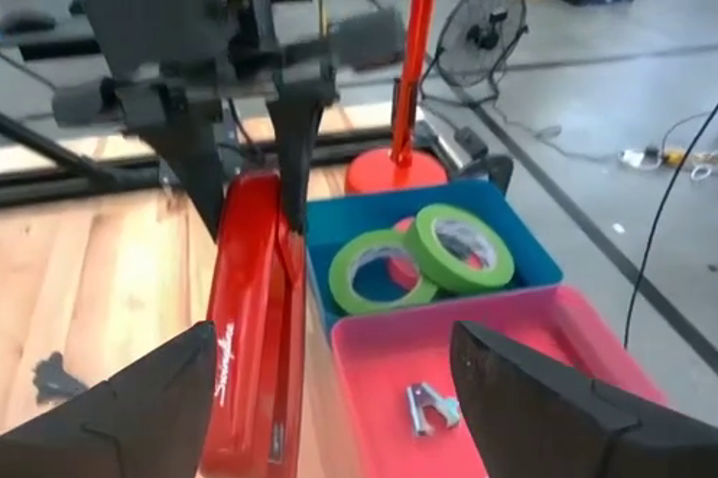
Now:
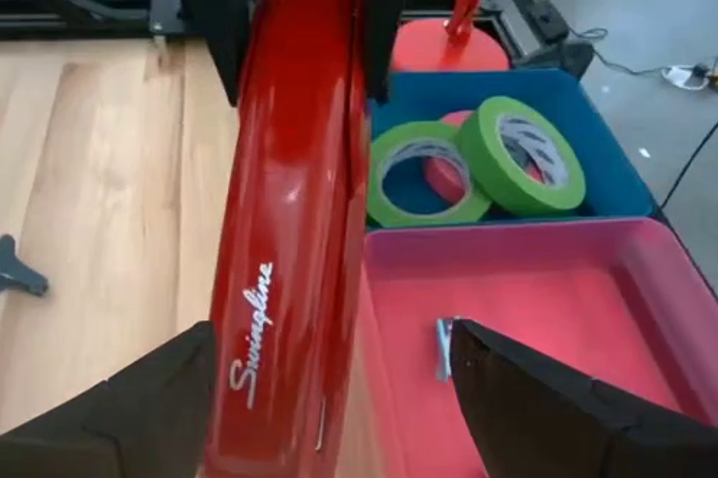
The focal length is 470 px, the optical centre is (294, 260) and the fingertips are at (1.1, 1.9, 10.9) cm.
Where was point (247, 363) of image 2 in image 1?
[220, 380]
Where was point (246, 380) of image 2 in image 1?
[219, 391]
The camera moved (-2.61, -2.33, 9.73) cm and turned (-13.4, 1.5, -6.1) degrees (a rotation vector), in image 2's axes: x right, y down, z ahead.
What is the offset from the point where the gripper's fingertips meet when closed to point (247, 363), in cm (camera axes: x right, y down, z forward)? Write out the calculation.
Same point in image 1: (220, 380)
Lens distortion: small
Corrected for the turn = (220, 380) rotated by (13.4, -1.5, 6.1) degrees = (203, 259)
Disparity in y = 259 - 363 = -104 px
Pixels from centre = 259 - 260 = -1 px
Depth = (focal length · move down - pixels from centre · move ahead) / disparity = (470 · (-2.33) - (-1) · 9.73) / (-104) = (-1095.1 - (-9.73)) / (-104) = -1085.37 / (-104) = 10.4 cm
Right of the camera = (x - centre x) · depth / focal length = (247 - 294) · 10.4 / 470 = -1.0 cm
Down from the camera = (y - centre y) · depth / focal length = (363 - 260) · 10.4 / 470 = 2.3 cm
Offset = (right, down, depth) - fingertips = (-1.0, 2.3, 10.4) - (1.1, 1.9, 10.9) = (-2.1, 0.4, -0.5) cm
Is that point where the fingertips would close? maybe
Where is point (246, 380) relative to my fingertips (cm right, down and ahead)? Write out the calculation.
Same point in image 1: (219, 391)
Lens distortion: small
Corrected for the turn = (219, 391) rotated by (13.4, -1.5, 6.1) degrees = (202, 269)
Disparity in y = 269 - 380 = -111 px
Pixels from centre = 269 - 260 = 9 px
Depth = (focal length · move down - pixels from centre · move ahead) / disparity = (470 · (-2.33) - 9 · 9.73) / (-111) = (-1095.1 - 87.57) / (-111) = -1182.67 / (-111) = 10.7 cm
Right of the camera = (x - centre x) · depth / focal length = (246 - 294) · 10.7 / 470 = -1.1 cm
Down from the camera = (y - centre y) · depth / focal length = (380 - 260) · 10.7 / 470 = 2.7 cm
Offset = (right, down, depth) - fingertips = (-1.1, 2.7, 10.7) - (1.1, 1.9, 10.9) = (-2.2, 0.8, -0.2) cm
Is that point where the fingertips would close? maybe
